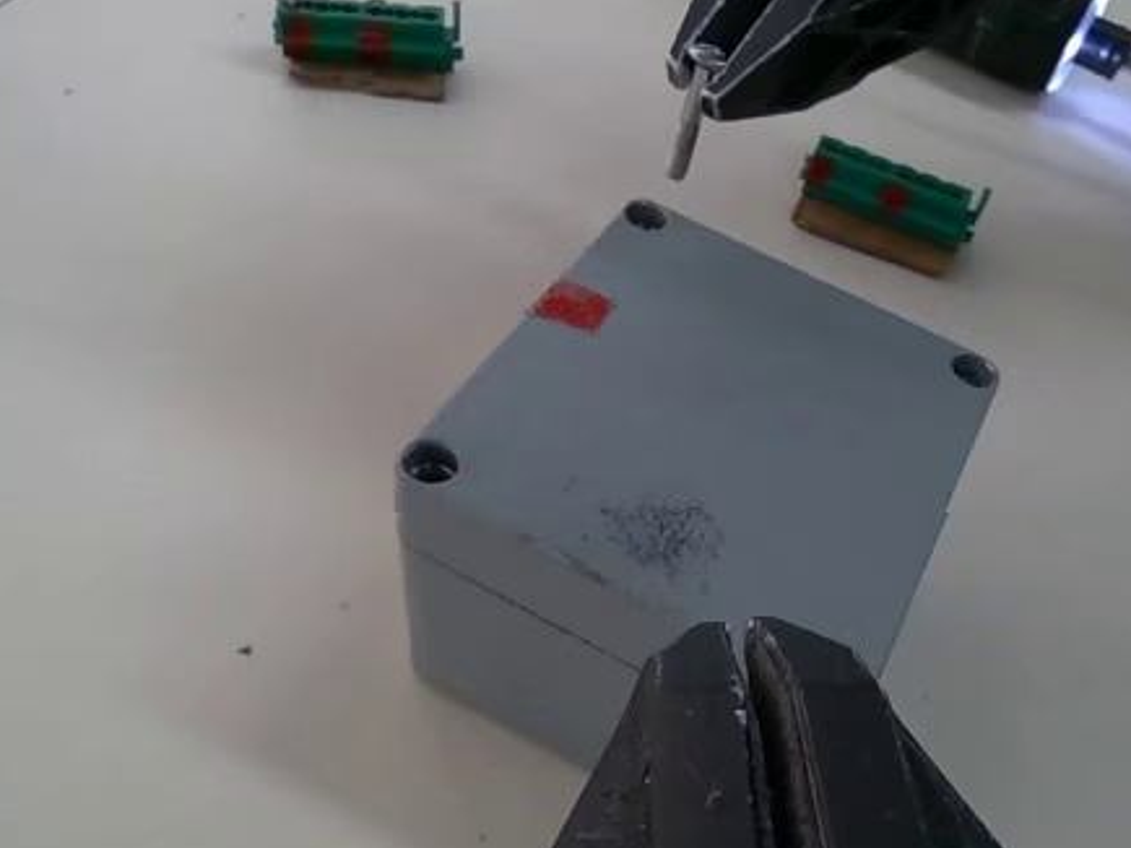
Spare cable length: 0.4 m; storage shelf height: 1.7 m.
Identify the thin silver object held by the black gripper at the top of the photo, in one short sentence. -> It is a metal screw.
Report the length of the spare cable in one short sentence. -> The spare cable is 0.4 m long.
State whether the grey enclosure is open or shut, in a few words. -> It is shut.
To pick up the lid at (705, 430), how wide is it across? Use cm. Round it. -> 7cm
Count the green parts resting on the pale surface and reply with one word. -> Two
